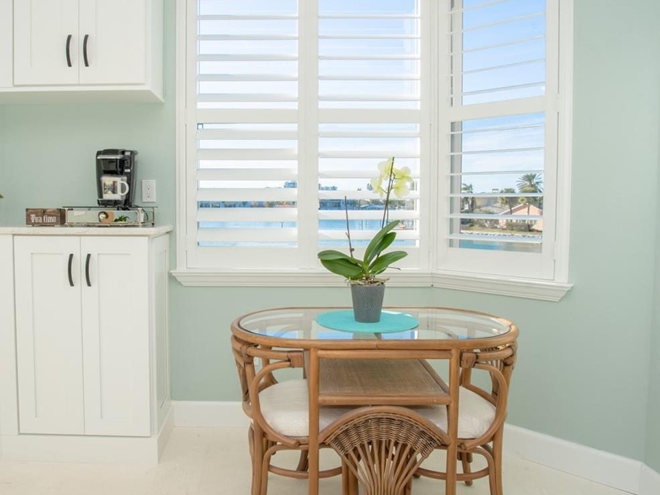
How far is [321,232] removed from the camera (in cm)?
275

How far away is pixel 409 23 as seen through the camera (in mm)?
2744

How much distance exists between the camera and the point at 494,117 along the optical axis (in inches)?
103

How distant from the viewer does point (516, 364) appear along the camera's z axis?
264cm

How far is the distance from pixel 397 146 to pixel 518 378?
1.31 meters

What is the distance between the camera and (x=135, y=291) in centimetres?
226

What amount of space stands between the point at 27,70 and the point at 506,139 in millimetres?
2353

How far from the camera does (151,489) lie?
2.11 metres

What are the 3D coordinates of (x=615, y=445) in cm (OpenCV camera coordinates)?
(122, 86, 241)

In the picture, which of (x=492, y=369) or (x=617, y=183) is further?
(x=617, y=183)

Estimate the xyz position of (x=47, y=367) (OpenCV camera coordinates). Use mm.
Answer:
(-1336, 569, 2239)

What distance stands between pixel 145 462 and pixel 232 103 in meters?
1.87

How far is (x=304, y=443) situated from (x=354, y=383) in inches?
10.6

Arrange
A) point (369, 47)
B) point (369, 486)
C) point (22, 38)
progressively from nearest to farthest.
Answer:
point (369, 486), point (22, 38), point (369, 47)

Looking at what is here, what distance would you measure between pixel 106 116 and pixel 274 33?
1.02m

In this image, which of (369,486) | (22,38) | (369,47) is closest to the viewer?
(369,486)

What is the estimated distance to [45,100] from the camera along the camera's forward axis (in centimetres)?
248

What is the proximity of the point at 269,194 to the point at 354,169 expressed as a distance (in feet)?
1.57

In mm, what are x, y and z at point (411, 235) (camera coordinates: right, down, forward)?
(422, -68, 2777)

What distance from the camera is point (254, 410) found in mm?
1765

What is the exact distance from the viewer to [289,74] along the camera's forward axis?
267 centimetres

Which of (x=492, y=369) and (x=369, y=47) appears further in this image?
(x=369, y=47)
